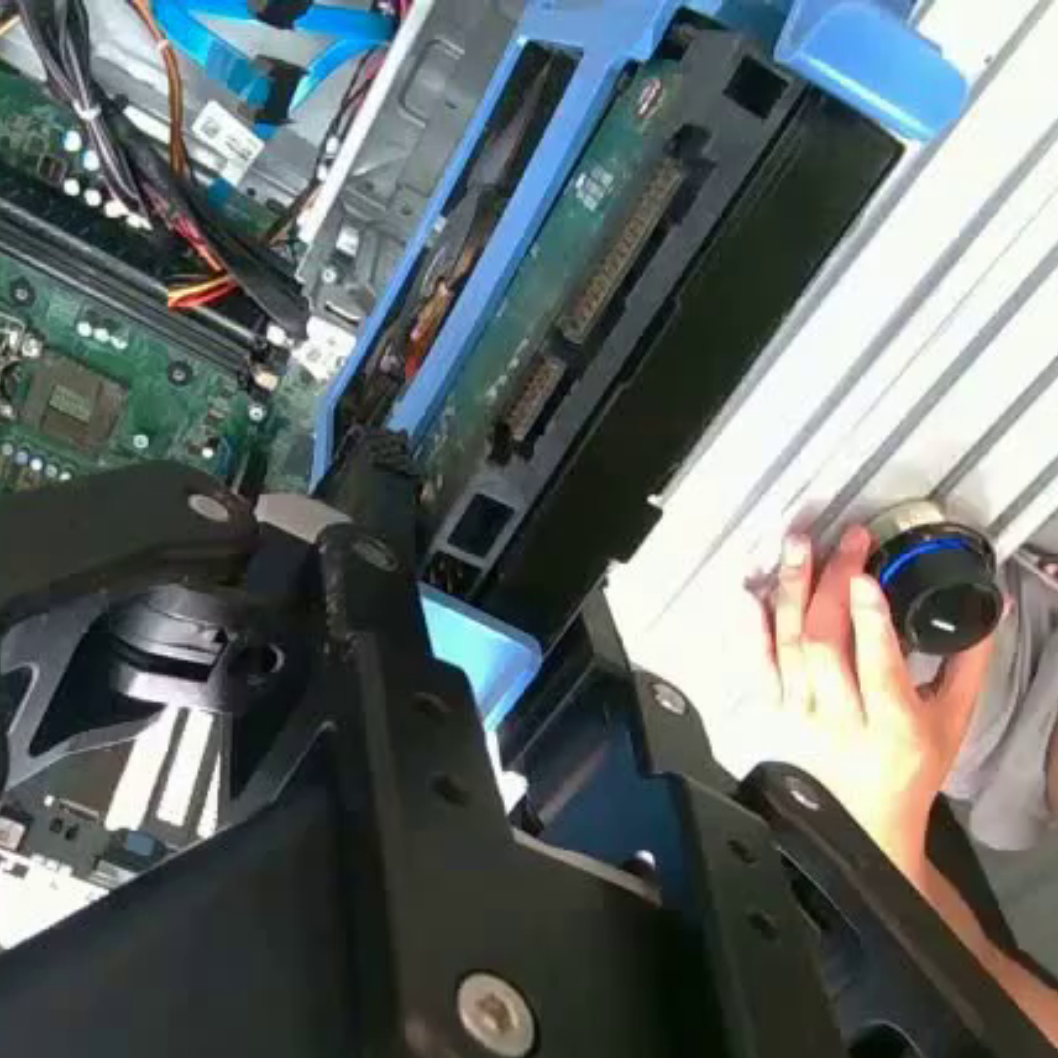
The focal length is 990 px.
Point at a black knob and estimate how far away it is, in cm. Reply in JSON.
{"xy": [928, 574], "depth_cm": 45.9}
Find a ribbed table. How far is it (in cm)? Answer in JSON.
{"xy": [999, 322], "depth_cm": 44.2}
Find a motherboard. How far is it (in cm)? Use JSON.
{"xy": [35, 372], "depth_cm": 44.3}
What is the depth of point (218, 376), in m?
0.444
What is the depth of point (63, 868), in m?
0.452
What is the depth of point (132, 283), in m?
0.418
